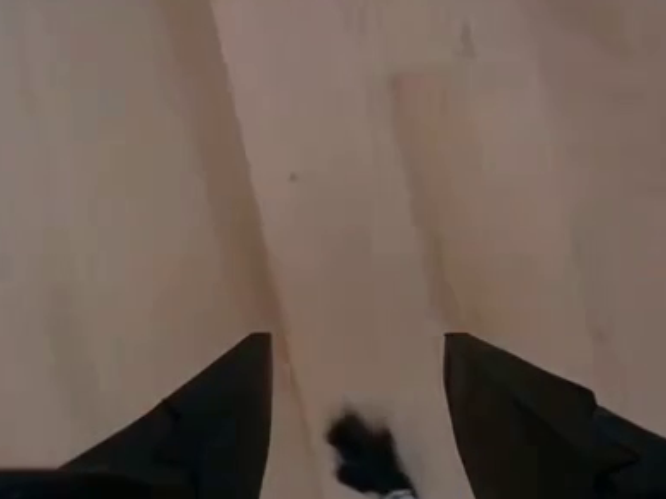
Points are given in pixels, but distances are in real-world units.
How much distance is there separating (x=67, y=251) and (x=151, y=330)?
0.037 meters

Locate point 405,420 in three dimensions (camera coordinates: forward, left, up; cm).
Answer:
(17.8, -2.3, -5.5)

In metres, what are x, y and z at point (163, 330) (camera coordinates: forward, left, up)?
(0.176, 0.054, -0.026)

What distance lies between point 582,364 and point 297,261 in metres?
0.097

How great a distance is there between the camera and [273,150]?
6.93 inches

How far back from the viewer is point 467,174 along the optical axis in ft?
0.581

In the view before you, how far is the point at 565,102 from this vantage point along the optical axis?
177 mm

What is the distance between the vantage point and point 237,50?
175 mm

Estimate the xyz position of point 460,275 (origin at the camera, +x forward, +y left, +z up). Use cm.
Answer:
(17.8, -4.1, -0.8)

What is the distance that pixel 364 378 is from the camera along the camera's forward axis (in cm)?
17.8

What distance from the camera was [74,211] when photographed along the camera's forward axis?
6.89 inches

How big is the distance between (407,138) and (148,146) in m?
0.082

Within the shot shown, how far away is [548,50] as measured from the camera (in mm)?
176

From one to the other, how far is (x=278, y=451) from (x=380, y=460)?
33mm

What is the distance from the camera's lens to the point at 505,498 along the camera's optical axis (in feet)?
0.268

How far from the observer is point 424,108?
0.579 ft

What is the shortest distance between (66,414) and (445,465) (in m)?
0.124

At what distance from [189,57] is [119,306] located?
82 mm
